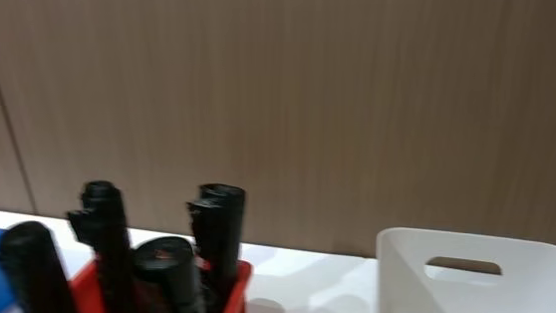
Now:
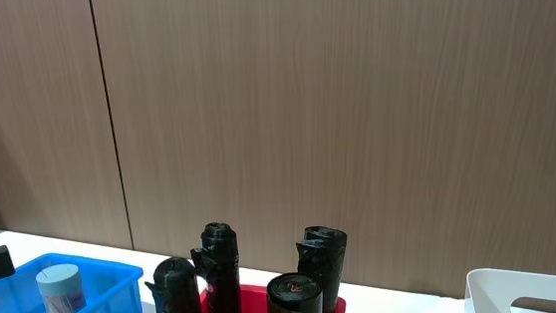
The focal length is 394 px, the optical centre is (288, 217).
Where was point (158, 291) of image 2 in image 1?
[4, 262]
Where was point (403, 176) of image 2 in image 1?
[322, 129]
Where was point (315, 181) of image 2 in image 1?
[229, 135]
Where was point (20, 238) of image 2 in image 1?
out of view
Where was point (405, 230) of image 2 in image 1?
[326, 188]
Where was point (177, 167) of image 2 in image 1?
[75, 120]
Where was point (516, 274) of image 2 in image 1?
[430, 232]
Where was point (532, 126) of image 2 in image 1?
[454, 73]
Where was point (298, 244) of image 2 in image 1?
[189, 204]
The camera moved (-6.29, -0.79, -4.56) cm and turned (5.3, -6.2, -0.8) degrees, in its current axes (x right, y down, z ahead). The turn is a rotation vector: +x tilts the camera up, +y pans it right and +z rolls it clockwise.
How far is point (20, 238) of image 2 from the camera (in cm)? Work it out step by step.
In image 1: out of view, so can't triangulate
Estimated depth ≈ 82.0 cm
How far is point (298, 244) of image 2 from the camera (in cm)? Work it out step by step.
In image 1: (189, 204)
Lens distortion: small
Corrected for the turn = (189, 204) rotated by (-5.3, 6.2, 0.8) degrees = (233, 239)
Parallax in x = 233 - 298 = -65 px
Pixels from centre = 233 - 288 = -55 px
Depth = (focal length · move right - pixels from centre · move ahead) / parallax = (394 · (-6.29) - (-55) · (-4.56)) / (-65) = (-2478.26 - 250.8) / (-65) = -2729.06 / (-65) = 42.0 cm
